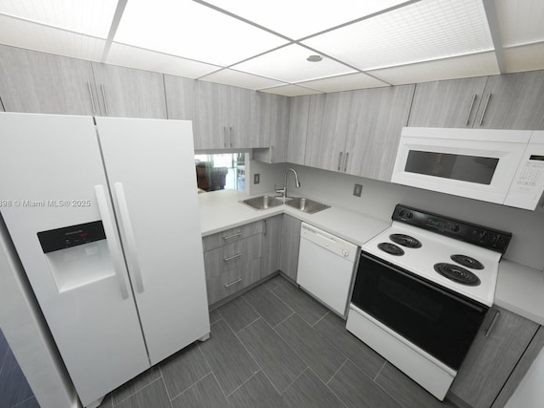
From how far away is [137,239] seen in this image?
49.5 inches

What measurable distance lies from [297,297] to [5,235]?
7.24ft

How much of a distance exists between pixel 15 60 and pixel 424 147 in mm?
2487

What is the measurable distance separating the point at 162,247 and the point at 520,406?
2.10 m

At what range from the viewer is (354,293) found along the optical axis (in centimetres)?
180

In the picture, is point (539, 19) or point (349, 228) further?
point (349, 228)

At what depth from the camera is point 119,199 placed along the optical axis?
1.12m

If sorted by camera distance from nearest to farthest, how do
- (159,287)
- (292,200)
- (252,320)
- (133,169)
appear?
(133,169) < (159,287) < (252,320) < (292,200)

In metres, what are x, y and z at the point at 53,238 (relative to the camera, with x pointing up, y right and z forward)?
(-0.16, -1.05, 1.03)

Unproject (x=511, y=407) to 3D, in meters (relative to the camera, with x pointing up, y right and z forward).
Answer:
(-1.10, 1.29, 1.14)

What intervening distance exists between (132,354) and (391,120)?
2.52 meters

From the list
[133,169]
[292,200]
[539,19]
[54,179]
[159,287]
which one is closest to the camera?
[539,19]

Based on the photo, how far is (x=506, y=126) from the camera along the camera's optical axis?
4.00ft

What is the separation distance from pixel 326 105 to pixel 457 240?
5.37ft

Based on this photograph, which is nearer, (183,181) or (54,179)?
(54,179)

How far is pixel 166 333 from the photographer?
5.11ft

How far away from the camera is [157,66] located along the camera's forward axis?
1440mm

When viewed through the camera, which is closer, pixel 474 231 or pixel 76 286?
pixel 76 286

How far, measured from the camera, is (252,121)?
2209mm

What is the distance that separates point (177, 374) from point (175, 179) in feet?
4.72

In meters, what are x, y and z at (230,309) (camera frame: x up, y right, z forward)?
(-1.07, -0.41, 2.17)

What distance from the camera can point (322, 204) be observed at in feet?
8.55

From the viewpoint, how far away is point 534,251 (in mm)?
1448
